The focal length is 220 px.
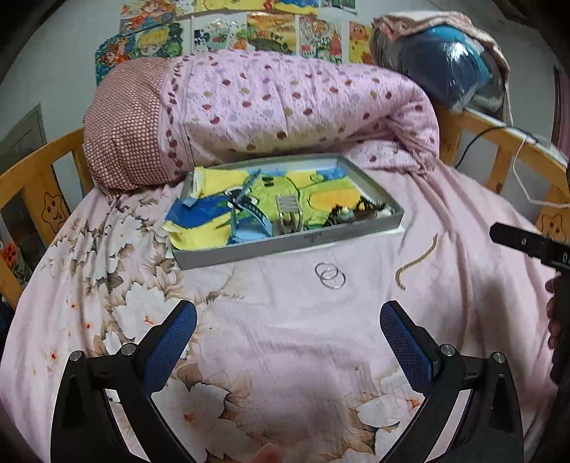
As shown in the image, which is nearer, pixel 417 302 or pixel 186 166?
pixel 417 302

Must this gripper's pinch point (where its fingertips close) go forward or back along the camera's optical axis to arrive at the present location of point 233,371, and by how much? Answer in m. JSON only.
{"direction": "forward", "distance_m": 0.035}

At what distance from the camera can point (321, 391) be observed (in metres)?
0.151

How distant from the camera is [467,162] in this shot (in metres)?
0.428

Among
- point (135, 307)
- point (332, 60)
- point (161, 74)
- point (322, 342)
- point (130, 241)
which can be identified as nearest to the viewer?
point (322, 342)

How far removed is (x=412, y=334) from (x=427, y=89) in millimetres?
690

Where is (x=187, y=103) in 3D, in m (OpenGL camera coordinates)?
(-0.203, 0.280, -0.351)

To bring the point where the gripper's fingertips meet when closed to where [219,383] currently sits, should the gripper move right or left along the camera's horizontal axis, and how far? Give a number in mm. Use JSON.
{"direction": "left", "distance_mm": 57}

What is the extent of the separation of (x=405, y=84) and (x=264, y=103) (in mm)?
335

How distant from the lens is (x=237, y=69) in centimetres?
38.6

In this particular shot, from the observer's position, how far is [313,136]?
1.400ft

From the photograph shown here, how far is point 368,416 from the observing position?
0.129m

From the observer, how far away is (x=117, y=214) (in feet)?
1.181

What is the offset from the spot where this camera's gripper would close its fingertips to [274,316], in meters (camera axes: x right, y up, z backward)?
(-0.012, -0.044, -0.084)

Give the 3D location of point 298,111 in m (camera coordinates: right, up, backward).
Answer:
(0.025, 0.259, -0.386)

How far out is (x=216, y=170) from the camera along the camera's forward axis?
0.431 metres

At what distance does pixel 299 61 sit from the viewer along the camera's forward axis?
1.390 ft

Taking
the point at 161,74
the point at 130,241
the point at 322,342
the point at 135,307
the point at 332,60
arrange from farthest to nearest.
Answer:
the point at 332,60 → the point at 161,74 → the point at 130,241 → the point at 135,307 → the point at 322,342

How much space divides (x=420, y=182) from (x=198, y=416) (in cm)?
57.2

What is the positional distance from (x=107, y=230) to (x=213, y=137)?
0.885 feet

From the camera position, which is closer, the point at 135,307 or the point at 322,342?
the point at 322,342

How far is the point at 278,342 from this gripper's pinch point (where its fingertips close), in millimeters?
87

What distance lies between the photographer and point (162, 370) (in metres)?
0.066

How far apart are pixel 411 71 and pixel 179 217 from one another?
2.416ft

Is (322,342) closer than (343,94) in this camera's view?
Yes

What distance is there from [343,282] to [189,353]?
188 millimetres

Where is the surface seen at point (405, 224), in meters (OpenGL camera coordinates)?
(0.203, 0.026, -0.331)
